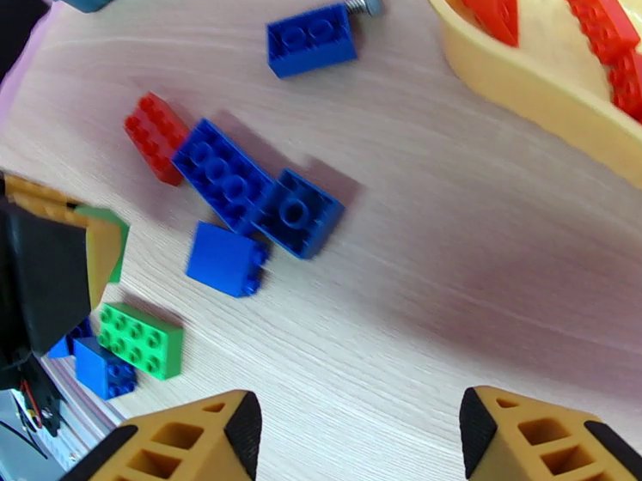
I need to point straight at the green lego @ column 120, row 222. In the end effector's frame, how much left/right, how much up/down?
The in-plane displacement from the gripper axis to the green lego @ column 120, row 222 amounts to 11.3 cm left and 2.2 cm up.
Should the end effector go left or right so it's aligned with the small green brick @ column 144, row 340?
Hmm, left.
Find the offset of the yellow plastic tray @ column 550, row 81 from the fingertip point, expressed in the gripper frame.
6.9 cm right, 8.3 cm up and 6.4 cm forward to reach the yellow plastic tray.
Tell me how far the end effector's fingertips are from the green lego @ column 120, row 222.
Around 13.5 cm to the green lego @ column 120, row 222.
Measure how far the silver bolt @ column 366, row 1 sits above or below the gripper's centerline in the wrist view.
12.0 cm up.
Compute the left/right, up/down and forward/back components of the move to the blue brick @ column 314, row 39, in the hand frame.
2.4 cm left, 9.6 cm up and 14.7 cm forward to reach the blue brick @ column 314, row 39.
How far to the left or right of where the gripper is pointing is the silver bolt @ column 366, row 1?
Looks like 0.5 cm right.
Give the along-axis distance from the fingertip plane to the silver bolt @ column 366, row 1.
Something like 15.9 cm.
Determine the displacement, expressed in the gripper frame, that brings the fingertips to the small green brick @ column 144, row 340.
Using the gripper's own axes, the move from the fingertips to the small green brick @ column 144, row 340 is 12.6 cm left, 5.6 cm down and 7.1 cm forward.
